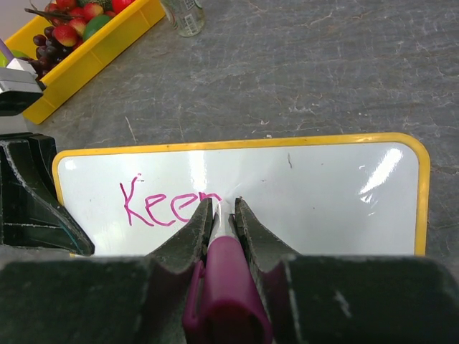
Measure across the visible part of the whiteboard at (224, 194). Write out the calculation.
True size ≈ 29.8 cm
Edge pixels: (59, 195), (427, 194)
Apparent size = √((427 - 59)² + (195 - 194)²) = 368 px
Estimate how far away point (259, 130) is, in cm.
38.7
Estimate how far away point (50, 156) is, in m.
0.277
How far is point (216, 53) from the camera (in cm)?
48.6
